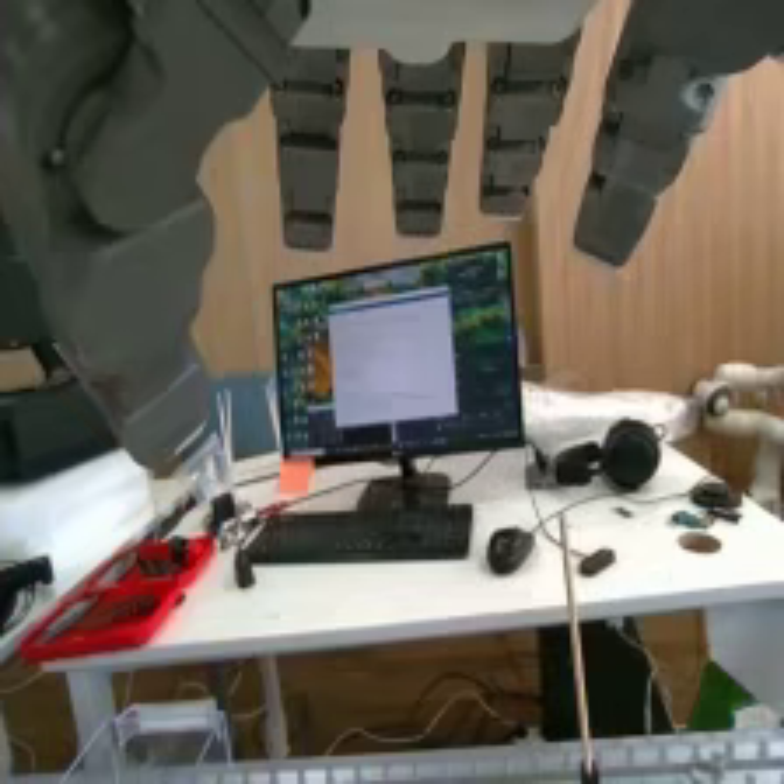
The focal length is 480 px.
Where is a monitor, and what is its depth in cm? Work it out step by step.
Pixel: (397, 358)
Opposite edges: (279, 363), (517, 347)
Size in the image = √((517 - 279)² + (363 - 347)²) = 239 px
True size ≈ 53.4 cm
Depth = focal length × true size / size in the image = 480 × 53.4 / 239 = 107.2 cm
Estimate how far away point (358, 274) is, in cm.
106.9
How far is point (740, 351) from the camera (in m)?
2.509
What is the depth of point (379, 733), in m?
1.588
